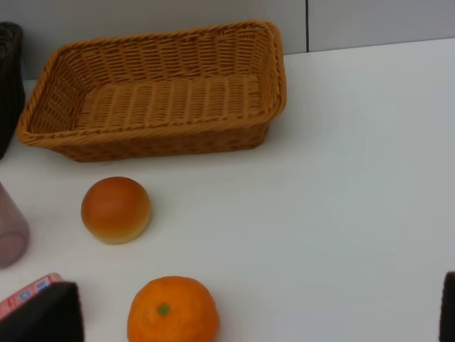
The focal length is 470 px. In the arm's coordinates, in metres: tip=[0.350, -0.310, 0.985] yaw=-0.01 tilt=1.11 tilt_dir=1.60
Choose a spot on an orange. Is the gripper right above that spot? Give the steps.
Orange: at (173, 323)
Where the gripper would land: below the picture
Gap right in the picture ≈ -0.076 m
Gap up in the picture ≈ 0.097 m
Picture right, in the arm's axes = (cos(yaw), sin(yaw)) = (cos(-0.01), sin(-0.01)) = (1.000, -0.010)
Picture up, in the arm's axes = (-sin(yaw), cos(yaw)) = (0.010, 1.000)
Move = gap right × picture right + gap up × picture up = -0.076 × (1.000, -0.010) + 0.097 × (0.010, 1.000) = (-0.075, 0.098) m
Target = tip + move = (0.350, -0.310) + (-0.075, 0.098) = (0.275, -0.212) m
Distance to move = √((-0.075)² + 0.098²) = 0.123 m
Lined up (within 0.02 m)? 0.123 ≥ 0.02, so no
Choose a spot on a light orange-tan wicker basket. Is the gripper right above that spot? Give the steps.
Light orange-tan wicker basket: at (152, 141)
Where the gripper would land: below the picture
Gap right in the picture ≈ -0.125 m
Gap up in the picture ≈ 0.317 m
Picture right, in the arm's axes = (cos(yaw), sin(yaw)) = (cos(-0.01), sin(-0.01)) = (1.000, -0.010)
Picture up, in the arm's axes = (-sin(yaw), cos(yaw)) = (0.010, 1.000)
Move = gap right × picture right + gap up × picture up = -0.125 × (1.000, -0.010) + 0.317 × (0.010, 1.000) = (-0.122, 0.318) m
Target = tip + move = (0.350, -0.310) + (-0.122, 0.318) = (0.228, 0.008) m
Distance to move = √((-0.122)² + 0.318²) = 0.341 m
Lined up (within 0.02 m)? 0.341 ≥ 0.02, so no
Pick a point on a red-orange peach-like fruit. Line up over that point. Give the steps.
Red-orange peach-like fruit: at (115, 210)
Where the gripper would land: below the picture
Gap right in the picture ≈ -0.145 m
Gap up in the picture ≈ 0.218 m
Picture right, in the arm's axes = (cos(yaw), sin(yaw)) = (cos(-0.01), sin(-0.01)) = (1.000, -0.010)
Picture up, in the arm's axes = (-sin(yaw), cos(yaw)) = (0.010, 1.000)
Move = gap right × picture right + gap up × picture up = -0.145 × (1.000, -0.010) + 0.218 × (0.010, 1.000) = (-0.143, 0.219) m
Target = tip + move = (0.350, -0.310) + (-0.143, 0.219) = (0.207, -0.091) m
Distance to move = √((-0.143)² + 0.219²) = 0.262 m
Lined up before moving (within 0.02 m)? 0.262 ≥ 0.02, so no
